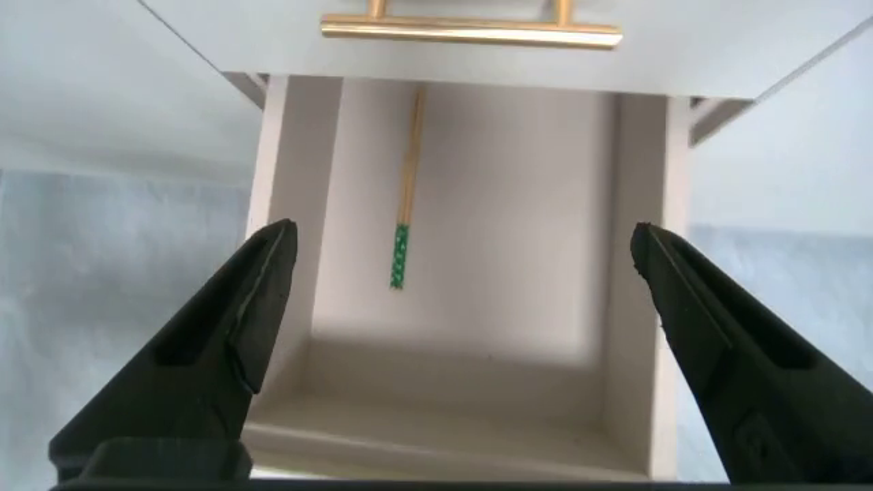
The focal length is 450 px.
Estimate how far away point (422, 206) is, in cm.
50.2
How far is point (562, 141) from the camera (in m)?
0.499
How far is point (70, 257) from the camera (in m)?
0.894
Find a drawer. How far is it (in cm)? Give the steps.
Position in the image: (711, 48)
Opposite edges: (197, 49), (823, 49)
Size in pixels = 823 − 197 = 626 px
Real size ≈ 36.9 cm
Depth = focal length × real size ÷ size in pixels = 450 × 36.9 ÷ 626 = 26.5 cm
